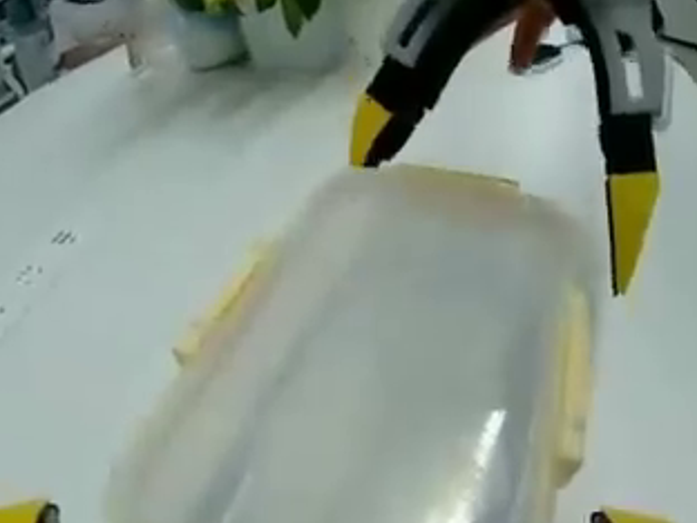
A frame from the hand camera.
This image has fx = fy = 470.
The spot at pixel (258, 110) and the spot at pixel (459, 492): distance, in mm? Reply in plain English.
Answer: The vector from the spot at pixel (258, 110) to the spot at pixel (459, 492) has a length of 418 millimetres.
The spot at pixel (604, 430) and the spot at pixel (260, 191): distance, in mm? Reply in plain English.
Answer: The vector from the spot at pixel (604, 430) to the spot at pixel (260, 191) has a length of 272 millimetres.
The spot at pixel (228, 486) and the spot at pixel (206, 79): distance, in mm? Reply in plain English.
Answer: The vector from the spot at pixel (228, 486) to the spot at pixel (206, 79) has a length of 560 millimetres.
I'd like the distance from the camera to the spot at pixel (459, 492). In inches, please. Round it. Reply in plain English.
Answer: The camera sees the spot at pixel (459, 492) at a depth of 6 inches.
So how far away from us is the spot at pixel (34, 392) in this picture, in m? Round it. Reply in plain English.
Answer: The spot at pixel (34, 392) lies at roughly 0.21 metres from the camera.
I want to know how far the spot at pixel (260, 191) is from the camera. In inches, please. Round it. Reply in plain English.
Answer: The spot at pixel (260, 191) has a depth from the camera of 13 inches.
